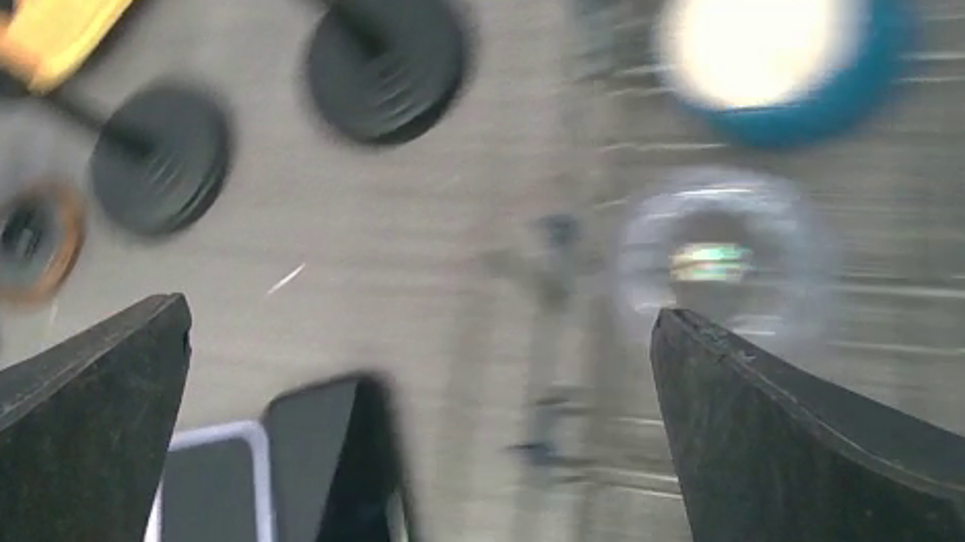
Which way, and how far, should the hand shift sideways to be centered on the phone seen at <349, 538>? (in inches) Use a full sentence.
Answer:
The lateral offset of the phone seen at <349, 538> from the gripper fingertips is 1.5 inches to the left.
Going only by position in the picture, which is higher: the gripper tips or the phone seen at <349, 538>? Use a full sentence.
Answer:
In the picture, the gripper tips appear higher than the phone seen at <349, 538>.
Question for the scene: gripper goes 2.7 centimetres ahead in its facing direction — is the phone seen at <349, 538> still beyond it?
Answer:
Yes.
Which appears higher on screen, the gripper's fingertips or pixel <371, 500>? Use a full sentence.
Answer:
In the image, the gripper's fingertips appear higher than pixel <371, 500>.
